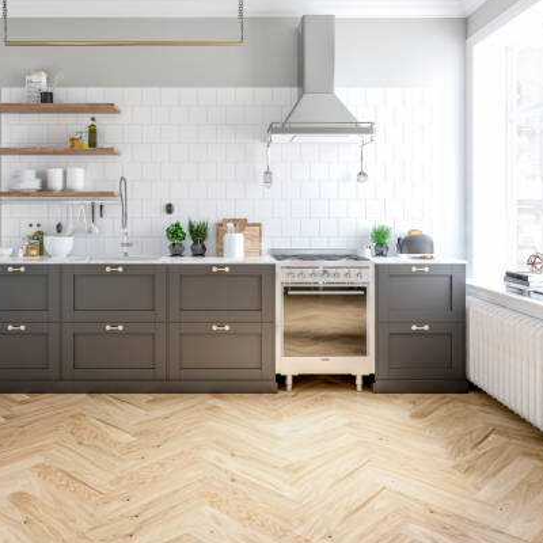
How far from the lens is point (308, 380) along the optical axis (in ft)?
14.2

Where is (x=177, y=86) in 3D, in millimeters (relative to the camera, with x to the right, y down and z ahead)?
(-784, -1537, 4370)

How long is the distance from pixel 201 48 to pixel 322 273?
2115 millimetres

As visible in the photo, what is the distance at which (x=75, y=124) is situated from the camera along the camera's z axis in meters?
4.33

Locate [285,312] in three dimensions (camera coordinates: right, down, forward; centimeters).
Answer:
(10, 29, 401)

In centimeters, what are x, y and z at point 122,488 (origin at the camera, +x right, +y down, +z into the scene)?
(-69, 100, 255)

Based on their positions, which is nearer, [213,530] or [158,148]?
[213,530]

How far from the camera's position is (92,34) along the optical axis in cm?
427

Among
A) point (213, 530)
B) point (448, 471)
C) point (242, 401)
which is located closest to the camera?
point (213, 530)

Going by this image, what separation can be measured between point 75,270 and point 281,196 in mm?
1752

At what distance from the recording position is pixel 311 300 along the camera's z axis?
4.01m

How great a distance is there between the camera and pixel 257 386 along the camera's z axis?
4005 millimetres

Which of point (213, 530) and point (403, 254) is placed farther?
point (403, 254)

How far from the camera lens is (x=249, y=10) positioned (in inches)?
169

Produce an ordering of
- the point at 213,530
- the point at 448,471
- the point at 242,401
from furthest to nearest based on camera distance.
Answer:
the point at 242,401
the point at 448,471
the point at 213,530

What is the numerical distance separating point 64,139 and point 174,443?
105 inches

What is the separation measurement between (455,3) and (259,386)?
3438mm

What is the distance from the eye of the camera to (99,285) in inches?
153

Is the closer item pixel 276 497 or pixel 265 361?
pixel 276 497

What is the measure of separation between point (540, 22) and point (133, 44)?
2.90 meters

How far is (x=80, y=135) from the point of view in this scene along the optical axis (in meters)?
4.32

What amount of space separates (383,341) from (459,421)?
2.49 ft

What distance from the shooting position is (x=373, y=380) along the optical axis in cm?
417
